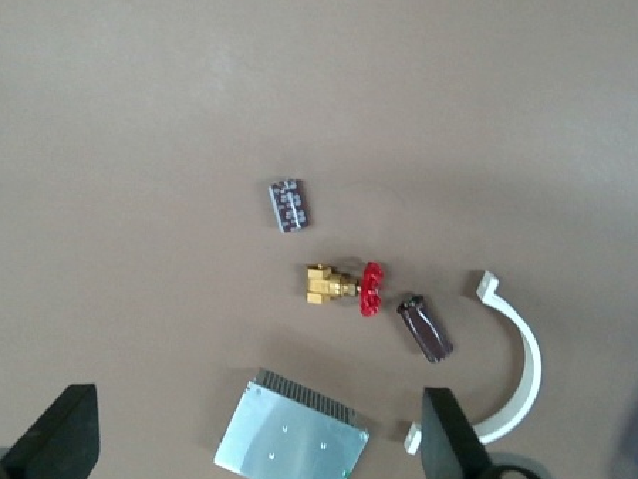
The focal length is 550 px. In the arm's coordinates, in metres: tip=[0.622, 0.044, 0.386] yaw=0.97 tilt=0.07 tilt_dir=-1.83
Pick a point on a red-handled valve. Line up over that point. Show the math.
Red-handled valve: pixel (370, 284)
Where the gripper would land: (310, 227)
Gap right in the picture ≈ 0.057 m
Gap up in the picture ≈ -0.047 m
Picture right, in the arm's axes = (cos(yaw), sin(yaw)) = (cos(0.97), sin(0.97)) = (0.565, 0.825)
Picture up, in the arm's axes = (-sin(yaw), cos(yaw)) = (-0.825, 0.565)
Move = gap right × picture right + gap up × picture up = 0.057 × (0.565, 0.825) + (-0.047) × (-0.825, 0.565) = (0.071, 0.020) m
New position = tip + move = (0.622, 0.044) + (0.071, 0.020) = (0.693, 0.064) m
Distance to move = √(0.071² + 0.020²) = 0.074 m
Already lined up (within 0.02 m)? 0.074 ≥ 0.02, so no
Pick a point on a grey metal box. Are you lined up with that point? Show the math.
Grey metal box: pixel (294, 441)
Where the gripper would land: (310, 227)
Gap right in the picture ≈ -0.017 m
Gap up in the picture ≈ -0.209 m
Picture right, in the arm's axes = (cos(yaw), sin(yaw)) = (cos(0.97), sin(0.97)) = (0.565, 0.825)
Picture up, in the arm's axes = (-sin(yaw), cos(yaw)) = (-0.825, 0.565)
Move = gap right × picture right + gap up × picture up = -0.017 × (0.565, 0.825) + (-0.209) × (-0.825, 0.565) = (0.163, -0.132) m
New position = tip + move = (0.622, 0.044) + (0.163, -0.132) = (0.785, -0.088) m
Distance to move = √(0.163² + (-0.132)²) = 0.210 m
Lined up (within 0.02 m)? 0.210 ≥ 0.02, so no
